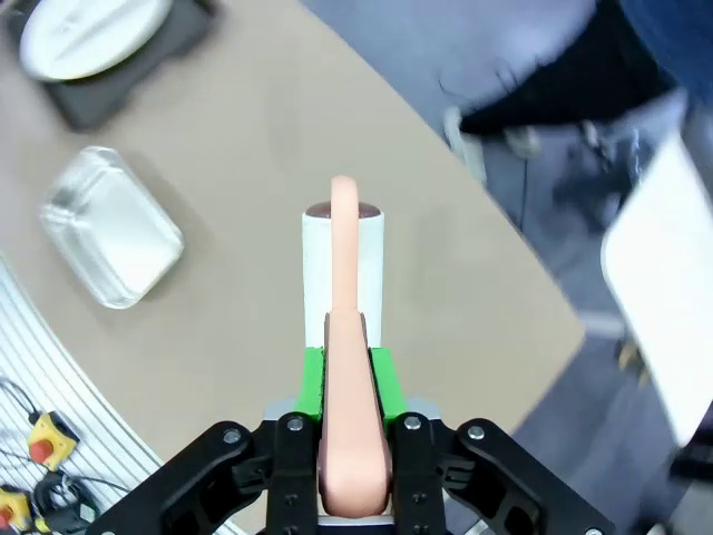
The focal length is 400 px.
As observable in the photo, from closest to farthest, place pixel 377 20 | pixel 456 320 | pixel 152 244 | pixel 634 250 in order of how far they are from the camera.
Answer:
pixel 152 244 < pixel 456 320 < pixel 634 250 < pixel 377 20

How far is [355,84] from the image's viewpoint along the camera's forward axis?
53.8cm

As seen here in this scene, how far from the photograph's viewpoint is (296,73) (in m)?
0.52

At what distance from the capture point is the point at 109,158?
1.518ft

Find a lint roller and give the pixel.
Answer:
[367,268]

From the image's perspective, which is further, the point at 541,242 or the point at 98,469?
the point at 541,242

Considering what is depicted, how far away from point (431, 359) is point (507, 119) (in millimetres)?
970

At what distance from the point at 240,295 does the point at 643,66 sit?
937mm

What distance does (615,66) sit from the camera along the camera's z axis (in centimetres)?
70.9

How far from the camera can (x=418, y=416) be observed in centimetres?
11.2

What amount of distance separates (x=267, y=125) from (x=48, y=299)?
39.3 cm

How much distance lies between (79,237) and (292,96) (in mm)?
354

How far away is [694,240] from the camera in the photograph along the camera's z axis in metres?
0.69

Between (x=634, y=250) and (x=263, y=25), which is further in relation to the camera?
(x=634, y=250)

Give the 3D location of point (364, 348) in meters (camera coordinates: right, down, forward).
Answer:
(0.003, 0.026, 0.144)

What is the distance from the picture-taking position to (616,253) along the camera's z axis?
63.7cm

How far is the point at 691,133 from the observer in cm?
68.8

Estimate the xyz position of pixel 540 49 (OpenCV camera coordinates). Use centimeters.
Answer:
(88.1, -108.4, 158.6)
